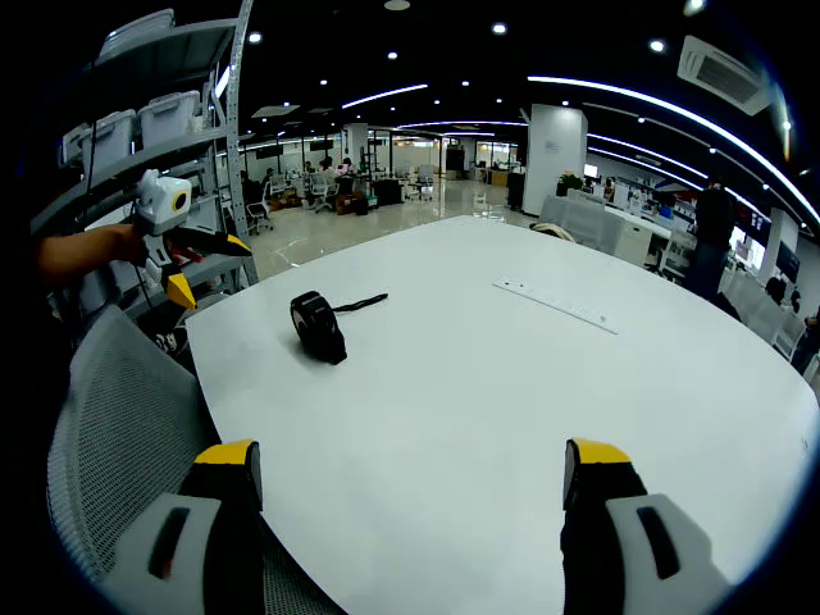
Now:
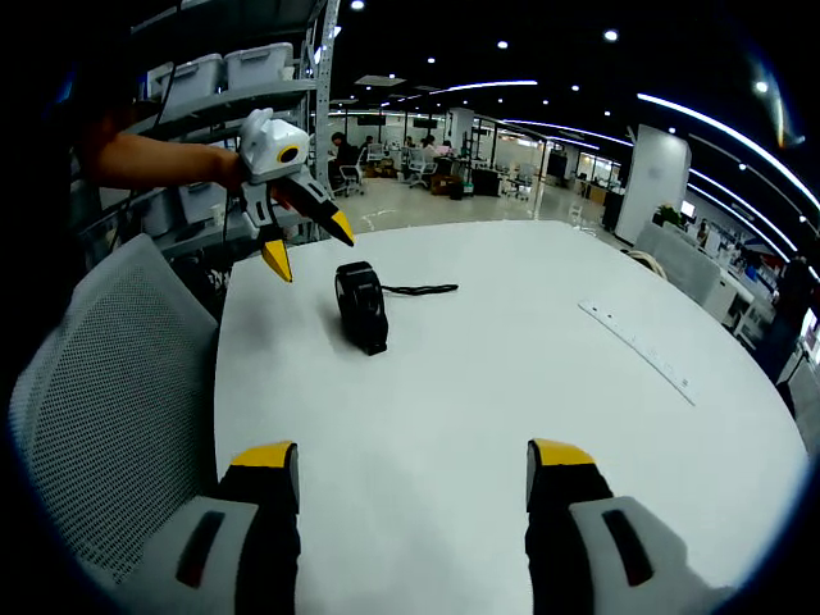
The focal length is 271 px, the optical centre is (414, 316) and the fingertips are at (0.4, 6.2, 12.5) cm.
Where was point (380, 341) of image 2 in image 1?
[341, 353]
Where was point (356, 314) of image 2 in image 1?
[315, 335]
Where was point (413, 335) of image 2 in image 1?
[364, 344]
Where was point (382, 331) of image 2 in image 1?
[340, 344]
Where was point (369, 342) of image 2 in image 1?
[332, 356]
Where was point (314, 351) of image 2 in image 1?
[289, 374]
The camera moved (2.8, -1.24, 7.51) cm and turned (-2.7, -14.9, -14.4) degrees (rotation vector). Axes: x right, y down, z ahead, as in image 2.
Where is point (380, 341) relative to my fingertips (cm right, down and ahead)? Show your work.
In image 1: (341, 353)
Lens distortion: too large to triangulate
Depth by eye ≈ 31.4 cm
Right of the camera = (x − centre x) × depth / focal length = (380 − 414) × 31.4 / 271 = -3.9 cm
Down from the camera = (y − centre y) × depth / focal length = (341 − 316) × 31.4 / 271 = 2.9 cm
From the fingertips = (right, down, depth) − fingertips = (-3.9, 2.9, 31.4) − (0.4, 6.2, 12.5) = (-4.3, -3.3, 18.9) cm
Is that point where the fingertips would close? no
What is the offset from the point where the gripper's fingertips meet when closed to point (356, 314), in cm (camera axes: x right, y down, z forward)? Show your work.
In image 1: (315, 335)
Lens distortion: too large to triangulate
Depth by eye ≈ 29.8 cm
Right of the camera = (x − centre x) × depth / focal length = (356 − 414) × 29.8 / 271 = -6.4 cm
Down from the camera = (y − centre y) × depth / focal length = (314 − 316) × 29.8 / 271 = -0.2 cm
From the fingertips = (right, down, depth) − fingertips = (-6.4, -0.2, 29.8) − (0.4, 6.2, 12.5) = (-6.8, -6.4, 17.3) cm
Is that point where the fingertips would close? no
